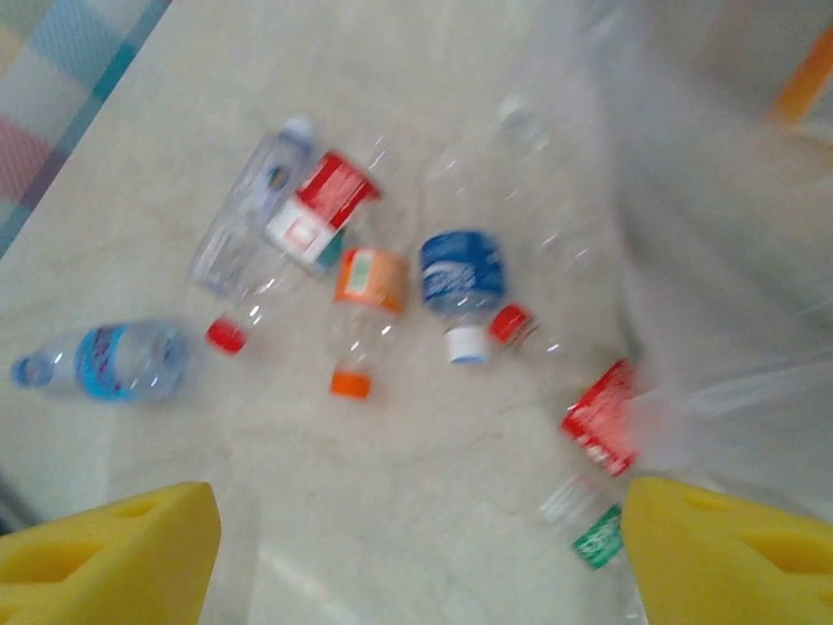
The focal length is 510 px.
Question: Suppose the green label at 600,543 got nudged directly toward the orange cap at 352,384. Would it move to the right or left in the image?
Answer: left

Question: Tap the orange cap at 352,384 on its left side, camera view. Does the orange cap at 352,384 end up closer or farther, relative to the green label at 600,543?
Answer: closer

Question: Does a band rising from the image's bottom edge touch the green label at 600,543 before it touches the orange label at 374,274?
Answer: yes

